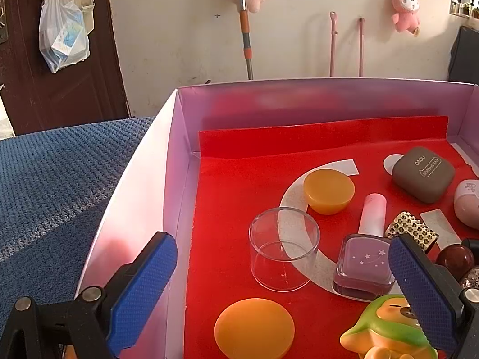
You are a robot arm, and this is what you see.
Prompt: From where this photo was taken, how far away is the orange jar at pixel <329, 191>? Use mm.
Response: Approximately 194 mm.

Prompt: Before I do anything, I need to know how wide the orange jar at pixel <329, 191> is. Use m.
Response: Approximately 0.038 m.

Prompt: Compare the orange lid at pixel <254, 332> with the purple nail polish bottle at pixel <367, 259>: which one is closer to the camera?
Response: The orange lid.

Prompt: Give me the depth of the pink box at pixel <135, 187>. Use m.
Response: Approximately 0.135 m.

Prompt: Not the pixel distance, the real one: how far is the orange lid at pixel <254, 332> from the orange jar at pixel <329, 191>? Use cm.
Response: Approximately 11.2 cm.

